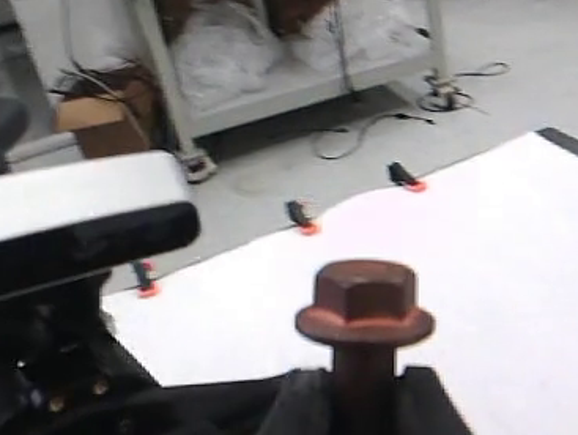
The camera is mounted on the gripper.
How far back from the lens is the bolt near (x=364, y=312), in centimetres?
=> 10.1 centimetres.
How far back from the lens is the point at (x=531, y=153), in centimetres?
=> 81.4 centimetres.
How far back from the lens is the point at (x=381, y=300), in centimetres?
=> 10.1 centimetres.
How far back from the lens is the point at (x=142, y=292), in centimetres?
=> 72.5 centimetres.
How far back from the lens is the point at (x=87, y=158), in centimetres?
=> 228.3 centimetres.
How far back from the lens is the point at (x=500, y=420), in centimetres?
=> 52.0 centimetres.
